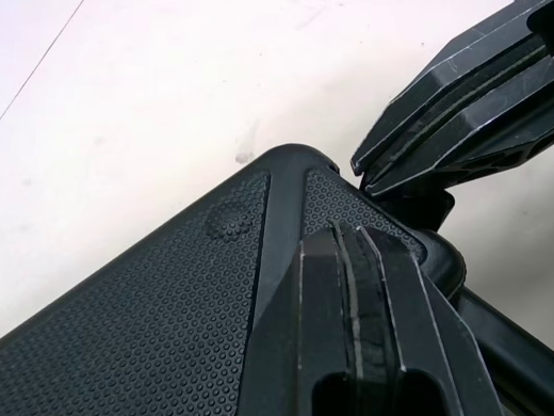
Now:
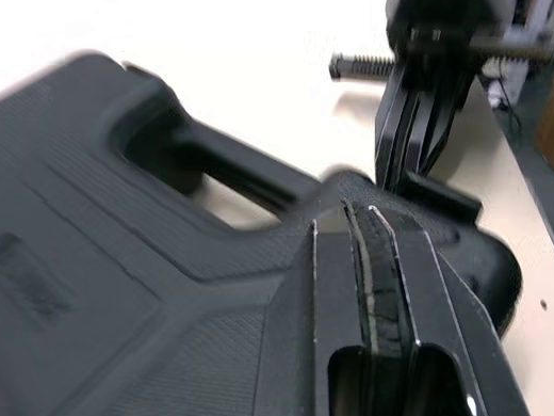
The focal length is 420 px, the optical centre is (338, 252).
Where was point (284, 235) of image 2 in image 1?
moved
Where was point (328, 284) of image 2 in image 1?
on the gripper
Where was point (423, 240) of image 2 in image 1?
on the gripper
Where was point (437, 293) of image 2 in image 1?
on the gripper
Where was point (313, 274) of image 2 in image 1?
on the gripper
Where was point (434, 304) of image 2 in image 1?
on the gripper
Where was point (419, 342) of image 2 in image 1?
on the gripper
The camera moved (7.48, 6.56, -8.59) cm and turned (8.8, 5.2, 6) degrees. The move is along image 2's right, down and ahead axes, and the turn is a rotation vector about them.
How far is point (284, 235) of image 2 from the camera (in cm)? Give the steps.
Same point in image 1: it moved, so can't triangulate
Depth ≈ 13.7 cm
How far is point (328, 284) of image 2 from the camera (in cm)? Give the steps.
Same point in image 1: it moves with the camera, so can't triangulate
Depth ≈ 6.4 cm
